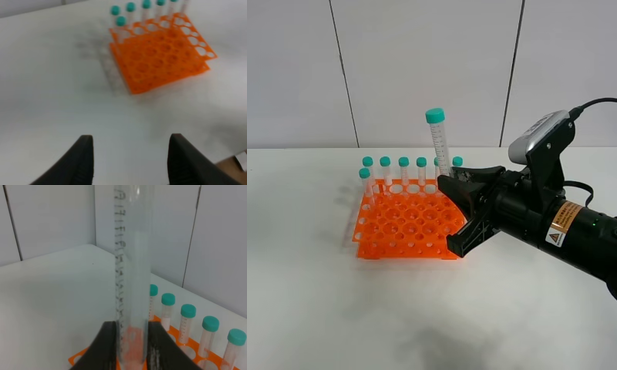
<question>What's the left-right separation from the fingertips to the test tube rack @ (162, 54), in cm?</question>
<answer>It comes to 8.3 cm to the right.</answer>
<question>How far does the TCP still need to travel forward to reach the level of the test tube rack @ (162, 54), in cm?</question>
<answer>The test tube rack @ (162, 54): 42.3 cm.</answer>
